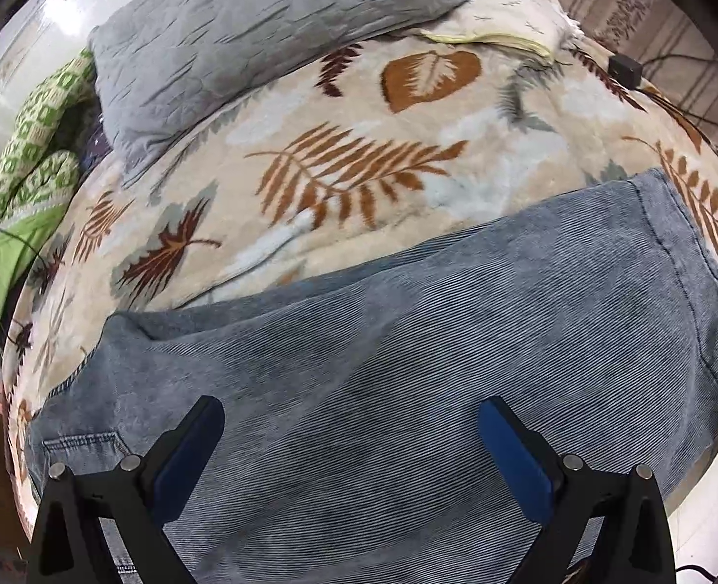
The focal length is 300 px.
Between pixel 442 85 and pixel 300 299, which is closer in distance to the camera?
pixel 300 299

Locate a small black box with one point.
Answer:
(624, 70)

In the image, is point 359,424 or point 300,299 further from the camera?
point 300,299

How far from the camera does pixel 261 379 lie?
13.9cm

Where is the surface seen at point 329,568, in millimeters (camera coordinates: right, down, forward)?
(-11, 111, 83)

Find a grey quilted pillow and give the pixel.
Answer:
(232,49)

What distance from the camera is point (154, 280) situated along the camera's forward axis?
21.4cm

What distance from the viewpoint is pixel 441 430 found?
102mm

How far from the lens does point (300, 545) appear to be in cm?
8.9

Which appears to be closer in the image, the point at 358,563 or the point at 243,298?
the point at 358,563

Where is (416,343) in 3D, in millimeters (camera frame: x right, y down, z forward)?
(24, 21, 120)

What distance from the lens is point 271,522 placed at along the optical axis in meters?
0.097

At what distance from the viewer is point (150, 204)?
0.275 metres

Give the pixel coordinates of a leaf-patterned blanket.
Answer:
[351, 180]

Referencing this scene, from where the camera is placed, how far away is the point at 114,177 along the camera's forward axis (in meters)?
0.348

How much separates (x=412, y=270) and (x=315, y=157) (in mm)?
144

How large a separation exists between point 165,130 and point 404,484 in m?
0.464

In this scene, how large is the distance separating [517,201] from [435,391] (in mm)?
119

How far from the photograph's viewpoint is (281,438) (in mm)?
116

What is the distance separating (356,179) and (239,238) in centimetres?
9.4
